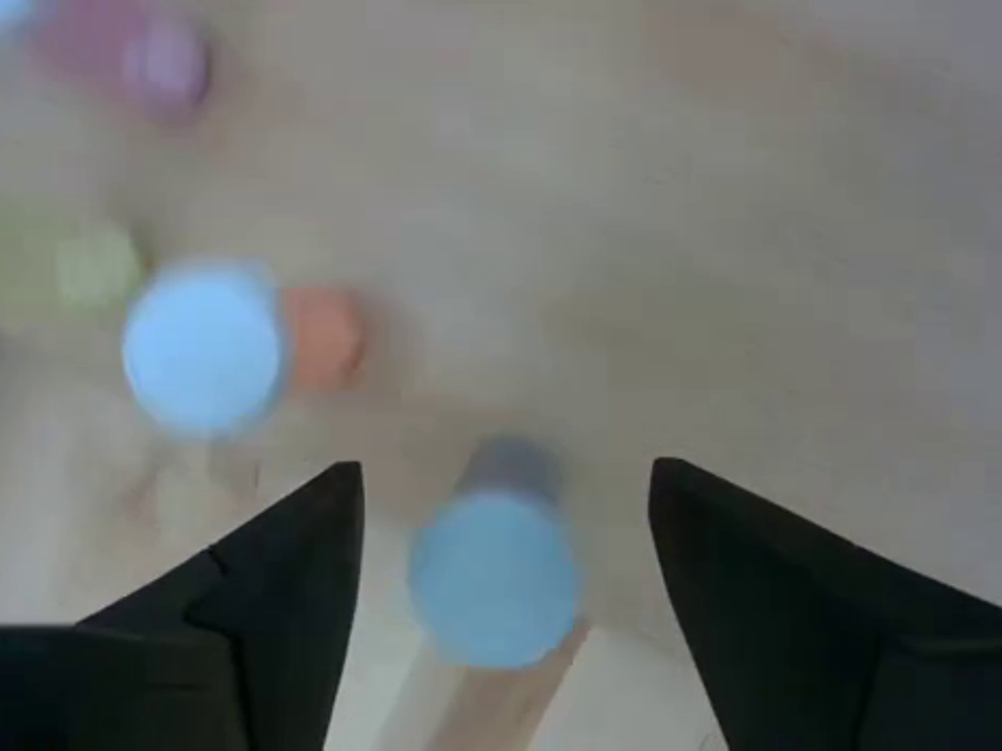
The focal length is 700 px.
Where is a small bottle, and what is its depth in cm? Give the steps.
Position in the image: (490, 571)
Opposite edges: (411, 572), (569, 541)
Size in pixels = √((569 − 411)² + (572 − 541)²) = 161 px
True size ≈ 2.4 cm
Distance from the camera = focal length × true size / size in pixels = 700 × 2.4 / 161 = 10.4 cm
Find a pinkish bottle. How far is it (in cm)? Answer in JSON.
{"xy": [108, 35], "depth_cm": 13.2}
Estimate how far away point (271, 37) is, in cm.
16.5
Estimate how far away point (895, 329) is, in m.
0.152
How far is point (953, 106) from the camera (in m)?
0.147
